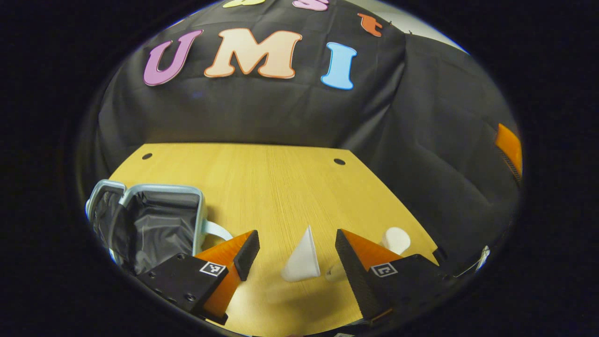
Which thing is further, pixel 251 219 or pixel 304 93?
pixel 304 93

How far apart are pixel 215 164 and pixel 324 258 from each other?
0.443m

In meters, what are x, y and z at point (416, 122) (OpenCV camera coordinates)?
(0.644, -0.303, 0.596)

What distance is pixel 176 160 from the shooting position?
1.348 ft

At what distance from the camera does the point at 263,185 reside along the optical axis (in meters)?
0.408

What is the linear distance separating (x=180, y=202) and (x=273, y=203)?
221 millimetres

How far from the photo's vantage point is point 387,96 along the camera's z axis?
23.96 inches

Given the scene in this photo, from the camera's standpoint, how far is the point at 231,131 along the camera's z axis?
557mm

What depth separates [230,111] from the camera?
0.501 meters

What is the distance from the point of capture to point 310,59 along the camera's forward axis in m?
0.431

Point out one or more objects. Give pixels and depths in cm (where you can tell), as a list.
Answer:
- table [262, 186]: 40.1 cm
- small bottle [395, 240]
- worktop [280, 186]: 41.3 cm
- cone-shaped tube [301, 259]
- opened suitcase [149, 220]

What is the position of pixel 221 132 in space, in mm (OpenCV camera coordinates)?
(-328, -183, 547)

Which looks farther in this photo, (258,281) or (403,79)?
(403,79)

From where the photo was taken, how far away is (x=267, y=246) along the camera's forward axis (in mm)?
251

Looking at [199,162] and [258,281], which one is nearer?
[258,281]

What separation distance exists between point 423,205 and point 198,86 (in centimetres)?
123.6

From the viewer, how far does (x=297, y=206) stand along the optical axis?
0.361 m

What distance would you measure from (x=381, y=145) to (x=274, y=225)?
702mm
